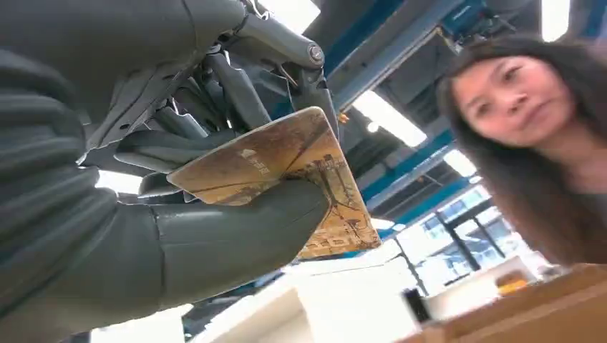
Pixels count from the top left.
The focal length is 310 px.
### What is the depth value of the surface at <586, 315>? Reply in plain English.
Relative to the camera, the surface at <586, 315> sits at a depth of 14.4 centimeters.

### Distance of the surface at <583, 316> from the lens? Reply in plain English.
In camera coordinates, the surface at <583, 316> has a depth of 14.4 centimeters.

